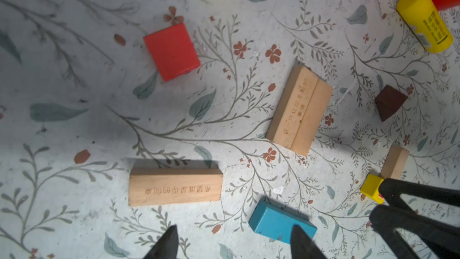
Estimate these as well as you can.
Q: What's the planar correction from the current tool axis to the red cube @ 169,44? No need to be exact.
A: The sideways and vertical offset from the gripper's axis to the red cube @ 169,44 is 0.04 m to the left and 0.08 m up.
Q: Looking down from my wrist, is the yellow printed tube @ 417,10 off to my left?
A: No
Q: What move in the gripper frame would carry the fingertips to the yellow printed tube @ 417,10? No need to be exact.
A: You'd move 0.22 m to the right, 0.12 m up and 0.18 m forward.
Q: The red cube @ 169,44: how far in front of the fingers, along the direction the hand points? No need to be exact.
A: Still 0.08 m.
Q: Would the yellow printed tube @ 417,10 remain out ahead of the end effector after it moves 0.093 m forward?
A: Yes
